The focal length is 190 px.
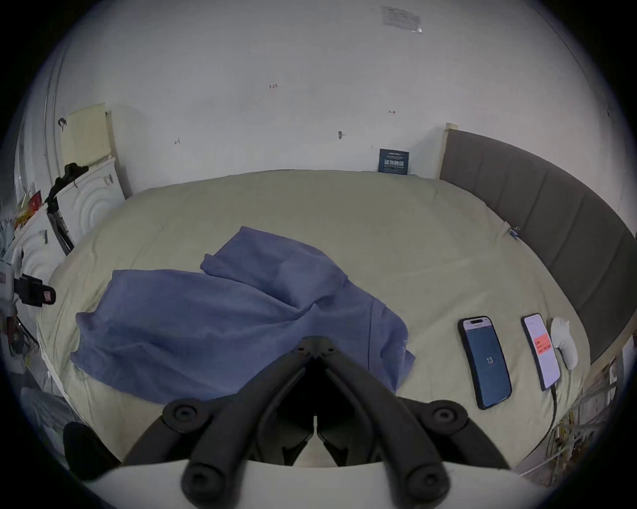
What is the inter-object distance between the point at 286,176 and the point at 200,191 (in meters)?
0.41

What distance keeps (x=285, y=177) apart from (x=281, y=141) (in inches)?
10.19

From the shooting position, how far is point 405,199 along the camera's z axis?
58.2cm

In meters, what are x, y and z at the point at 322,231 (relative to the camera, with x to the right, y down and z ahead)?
(0.009, -0.053, 0.425)

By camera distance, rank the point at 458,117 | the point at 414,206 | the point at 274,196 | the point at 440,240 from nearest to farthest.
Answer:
the point at 440,240 < the point at 414,206 < the point at 274,196 < the point at 458,117

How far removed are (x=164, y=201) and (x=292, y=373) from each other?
98.5 centimetres

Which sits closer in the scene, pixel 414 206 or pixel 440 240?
pixel 440 240

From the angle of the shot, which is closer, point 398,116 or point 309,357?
point 309,357

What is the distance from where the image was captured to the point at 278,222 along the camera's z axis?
1.504 ft

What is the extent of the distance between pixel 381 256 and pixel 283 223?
9.74 inches

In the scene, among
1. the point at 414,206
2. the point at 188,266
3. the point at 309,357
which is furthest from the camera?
the point at 414,206

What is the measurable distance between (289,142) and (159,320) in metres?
0.97

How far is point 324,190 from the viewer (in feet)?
2.14

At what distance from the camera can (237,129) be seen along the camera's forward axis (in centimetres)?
81.4

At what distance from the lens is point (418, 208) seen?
1.717ft

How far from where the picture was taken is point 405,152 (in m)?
0.89

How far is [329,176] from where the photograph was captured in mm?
817

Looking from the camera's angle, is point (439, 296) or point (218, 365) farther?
point (439, 296)

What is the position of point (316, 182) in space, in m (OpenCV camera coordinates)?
(-0.008, -0.293, 0.726)

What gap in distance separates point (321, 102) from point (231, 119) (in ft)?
1.61

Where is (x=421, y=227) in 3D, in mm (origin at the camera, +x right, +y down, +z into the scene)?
(263, -70, 436)

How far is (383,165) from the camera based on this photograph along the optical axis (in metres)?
0.95

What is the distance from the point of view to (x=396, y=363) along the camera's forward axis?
17.8cm
